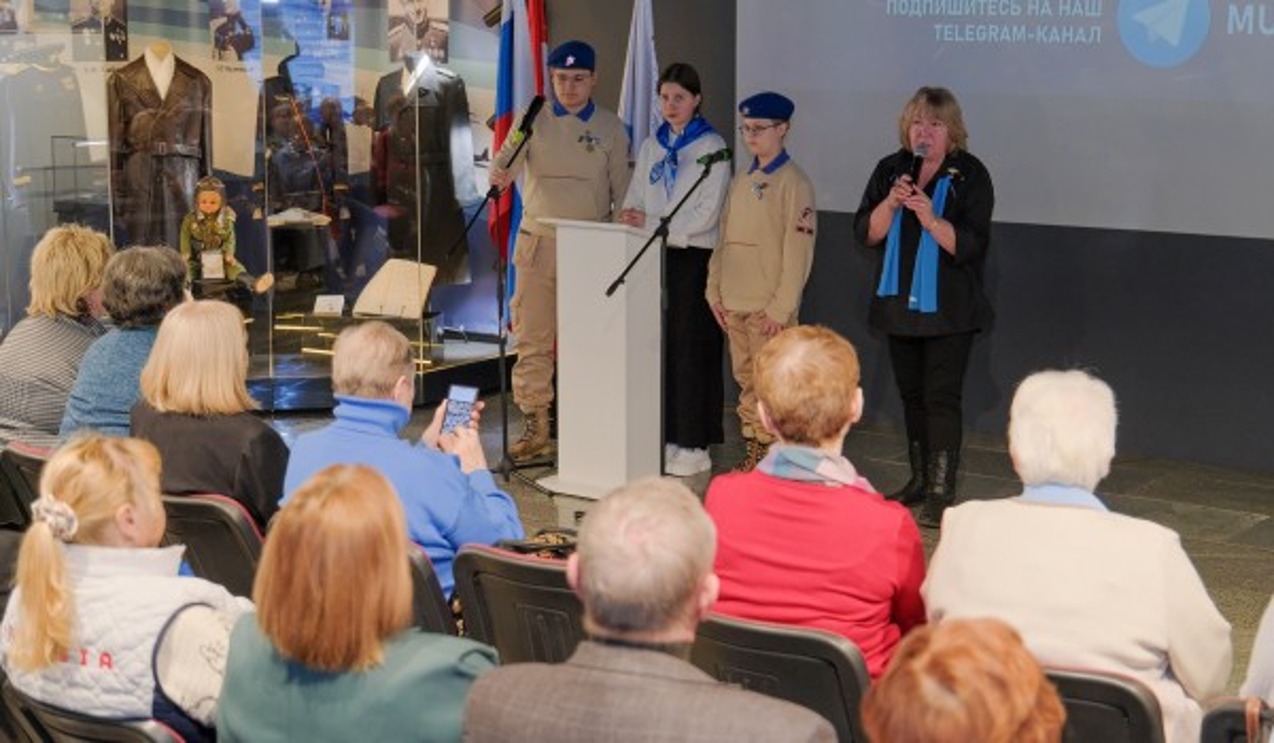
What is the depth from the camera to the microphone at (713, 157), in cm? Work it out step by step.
Edge pixels: (696, 162), (733, 152)
True span across the line of sight ≈ 14.4 cm
Span in pixels = √((733 − 696)² + (162 − 152)²) = 38 px
Focal length ≈ 1840 px
Depth = focal length × true span ÷ span in pixels = 1840 × 14.4 ÷ 38 = 697.3 cm
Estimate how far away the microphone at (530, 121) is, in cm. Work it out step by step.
Edge pixels: (543, 95), (522, 141)
True span across the line of sight ≈ 19.0 cm
Span in pixels = √((543 − 522)² + (141 − 95)²) = 51 px
Depth = focal length × true span ÷ span in pixels = 1840 × 19.0 ÷ 51 = 685.5 cm
